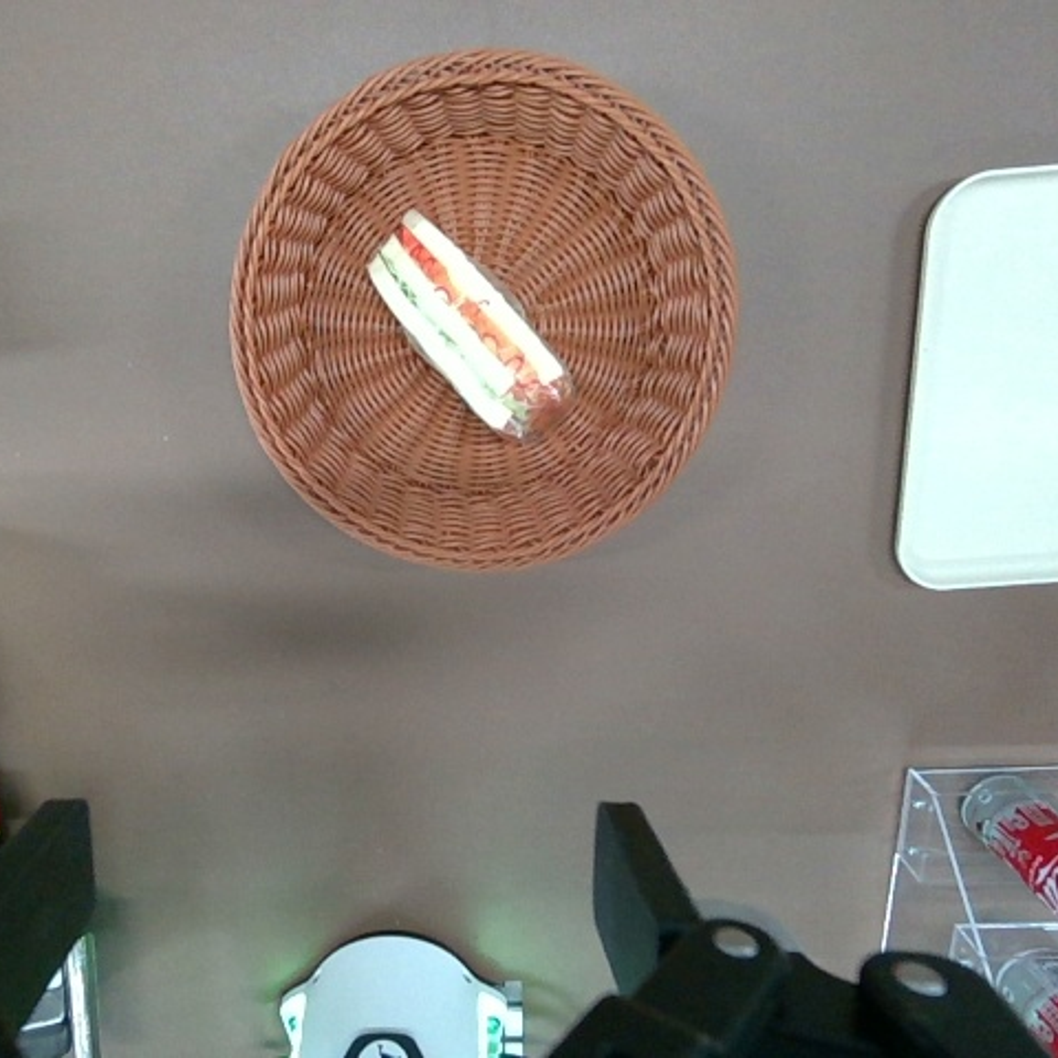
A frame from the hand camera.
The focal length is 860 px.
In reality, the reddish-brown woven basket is 29 cm wide.
